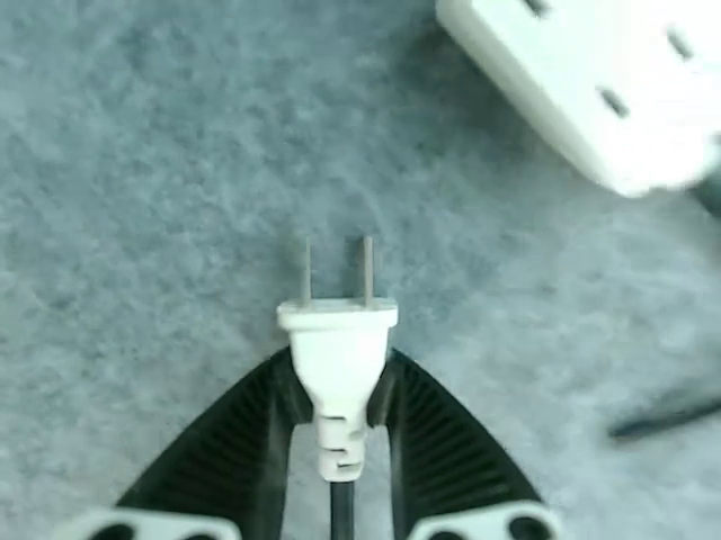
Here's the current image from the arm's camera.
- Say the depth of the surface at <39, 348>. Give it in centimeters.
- 11.8 cm
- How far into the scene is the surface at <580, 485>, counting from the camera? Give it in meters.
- 0.135 m
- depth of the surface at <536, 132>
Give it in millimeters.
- 99 mm
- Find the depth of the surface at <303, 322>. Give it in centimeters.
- 10.0 cm
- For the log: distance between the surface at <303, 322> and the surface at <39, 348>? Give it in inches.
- 2.6 in
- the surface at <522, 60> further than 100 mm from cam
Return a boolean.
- False
